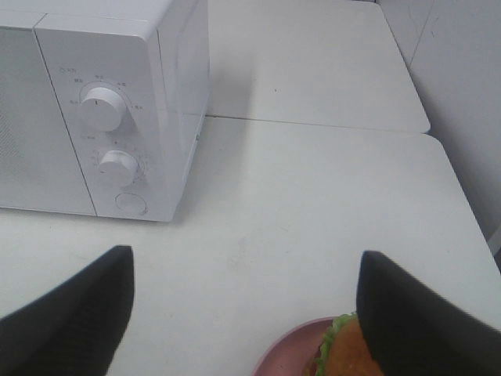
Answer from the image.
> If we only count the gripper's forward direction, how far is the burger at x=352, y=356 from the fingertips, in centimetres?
roughly 12.3 cm
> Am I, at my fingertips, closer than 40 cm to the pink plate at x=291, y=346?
yes
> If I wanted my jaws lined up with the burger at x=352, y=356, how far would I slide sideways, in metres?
right 0.078 m
